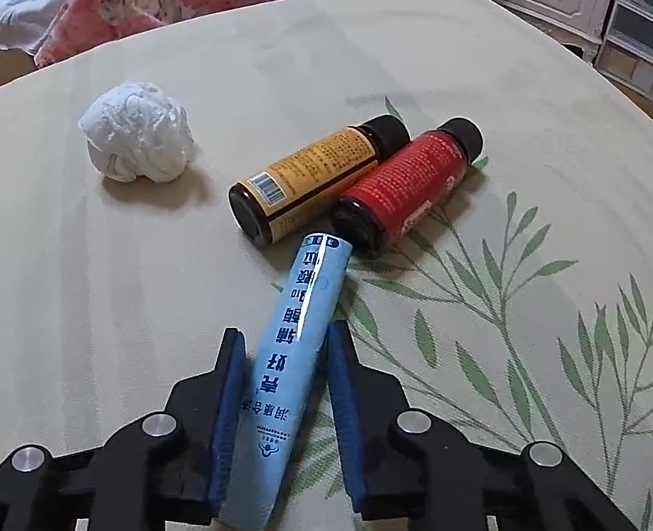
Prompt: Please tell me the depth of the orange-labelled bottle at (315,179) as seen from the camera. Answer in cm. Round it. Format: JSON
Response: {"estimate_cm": 14}

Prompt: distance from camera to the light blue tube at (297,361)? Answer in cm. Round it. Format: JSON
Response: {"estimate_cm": 11}

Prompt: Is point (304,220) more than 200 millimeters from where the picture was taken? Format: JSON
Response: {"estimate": false}

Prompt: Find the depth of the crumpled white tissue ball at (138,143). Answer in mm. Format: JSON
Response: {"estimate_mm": 147}

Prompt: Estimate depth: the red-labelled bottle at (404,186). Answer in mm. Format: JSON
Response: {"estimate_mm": 138}

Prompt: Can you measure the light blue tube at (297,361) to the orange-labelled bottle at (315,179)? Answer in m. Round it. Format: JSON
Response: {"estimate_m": 0.06}

